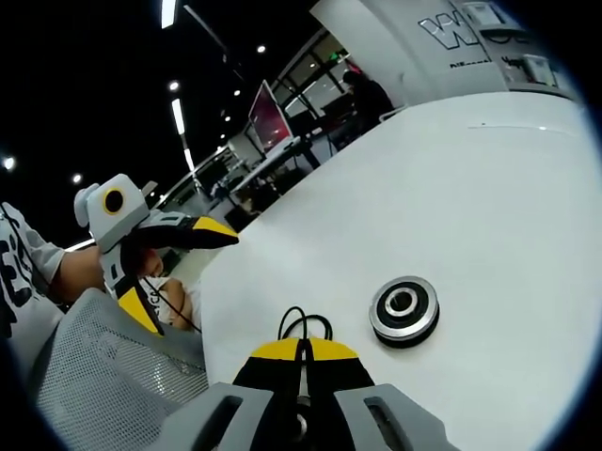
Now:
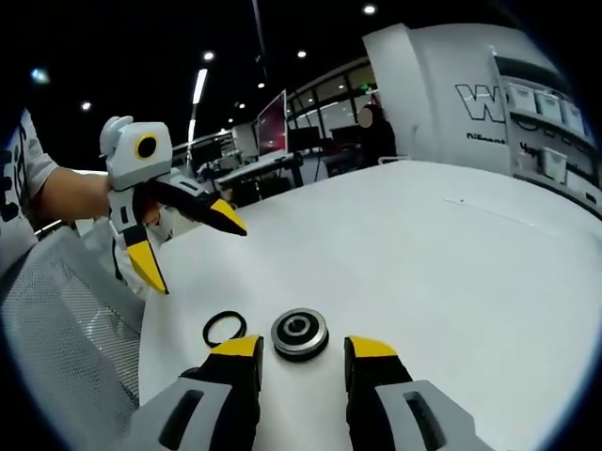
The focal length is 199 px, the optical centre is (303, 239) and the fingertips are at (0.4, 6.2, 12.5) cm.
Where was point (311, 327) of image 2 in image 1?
[420, 300]
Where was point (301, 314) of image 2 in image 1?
[401, 285]
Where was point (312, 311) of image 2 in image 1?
[412, 278]
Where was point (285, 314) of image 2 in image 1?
[380, 291]
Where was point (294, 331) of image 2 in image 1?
[399, 309]
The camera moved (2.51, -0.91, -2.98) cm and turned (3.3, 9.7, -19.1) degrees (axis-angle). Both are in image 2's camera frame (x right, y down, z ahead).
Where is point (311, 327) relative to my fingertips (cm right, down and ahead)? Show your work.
Match in image 1: (420, 300)
Lens distortion: too large to triangulate
Estimated depth: about 13.1 cm
Right of the camera: about 0.6 cm
Down from the camera: about 6.2 cm
From the fingertips = (right, down, depth) - fingertips = (0.6, 6.2, 13.1) - (0.4, 6.2, 12.5) = (0.2, 0.0, 0.6) cm
Between the fingers? maybe
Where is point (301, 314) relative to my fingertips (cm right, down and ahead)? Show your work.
Match in image 1: (401, 285)
Lens distortion: too large to triangulate
Estimated depth: about 14.5 cm
Right of the camera: about -0.1 cm
Down from the camera: about 5.7 cm
From the fingertips = (right, down, depth) - fingertips = (-0.1, 5.7, 14.5) - (0.4, 6.2, 12.5) = (-0.5, -0.5, 2.0) cm
Between the fingers? no
